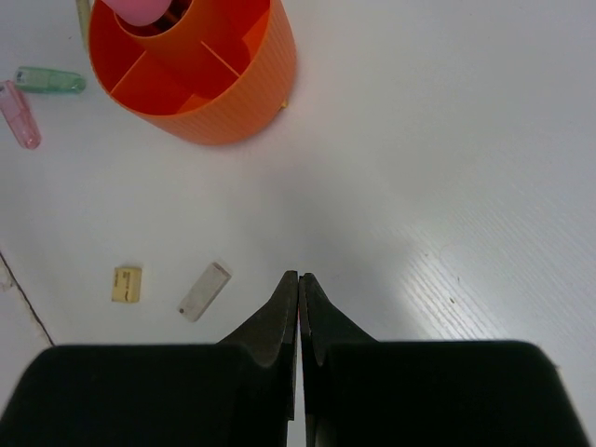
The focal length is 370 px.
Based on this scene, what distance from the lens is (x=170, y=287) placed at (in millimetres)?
345

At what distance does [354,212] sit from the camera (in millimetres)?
314

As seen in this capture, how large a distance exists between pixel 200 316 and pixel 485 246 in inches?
9.90

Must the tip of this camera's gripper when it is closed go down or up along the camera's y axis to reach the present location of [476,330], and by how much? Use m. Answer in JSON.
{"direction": "down", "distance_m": 0.058}

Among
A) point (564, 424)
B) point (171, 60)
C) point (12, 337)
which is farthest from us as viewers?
point (12, 337)

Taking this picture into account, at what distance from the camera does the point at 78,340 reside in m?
0.361

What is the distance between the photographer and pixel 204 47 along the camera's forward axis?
0.254 meters

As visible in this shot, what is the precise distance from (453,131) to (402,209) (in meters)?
0.077

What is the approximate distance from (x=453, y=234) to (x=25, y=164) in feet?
1.461

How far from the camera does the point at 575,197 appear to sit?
27.7cm

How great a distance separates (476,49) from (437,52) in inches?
1.23

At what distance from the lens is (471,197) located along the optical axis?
294 mm

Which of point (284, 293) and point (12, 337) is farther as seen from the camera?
point (12, 337)

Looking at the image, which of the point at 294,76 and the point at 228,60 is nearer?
the point at 228,60

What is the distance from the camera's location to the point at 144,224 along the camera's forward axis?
1.173 feet

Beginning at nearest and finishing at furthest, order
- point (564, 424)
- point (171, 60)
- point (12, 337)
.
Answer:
point (564, 424) → point (171, 60) → point (12, 337)

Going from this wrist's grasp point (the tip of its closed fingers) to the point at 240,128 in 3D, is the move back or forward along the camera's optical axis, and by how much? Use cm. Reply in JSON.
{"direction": "forward", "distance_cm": 14.0}

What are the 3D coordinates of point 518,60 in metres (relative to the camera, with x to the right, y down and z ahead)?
(0.174, -0.137, 0.295)

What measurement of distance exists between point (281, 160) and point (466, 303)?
0.643ft

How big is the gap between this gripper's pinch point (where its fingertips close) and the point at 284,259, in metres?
0.175

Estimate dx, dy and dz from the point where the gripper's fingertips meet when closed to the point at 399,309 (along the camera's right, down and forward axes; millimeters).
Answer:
(79, 45, 149)

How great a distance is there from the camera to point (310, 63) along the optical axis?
0.335 metres

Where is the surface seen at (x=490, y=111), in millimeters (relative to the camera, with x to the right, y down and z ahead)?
(151, -95, 297)

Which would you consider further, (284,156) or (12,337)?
(12,337)

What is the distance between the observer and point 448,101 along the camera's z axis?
0.305 metres

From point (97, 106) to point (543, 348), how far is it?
46.8cm

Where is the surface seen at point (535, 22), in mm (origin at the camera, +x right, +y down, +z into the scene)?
(188, -167, 295)
